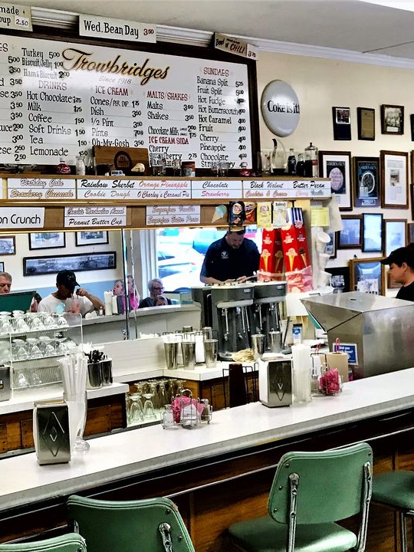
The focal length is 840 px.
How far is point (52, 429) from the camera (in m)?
2.852
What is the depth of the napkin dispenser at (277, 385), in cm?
364.3
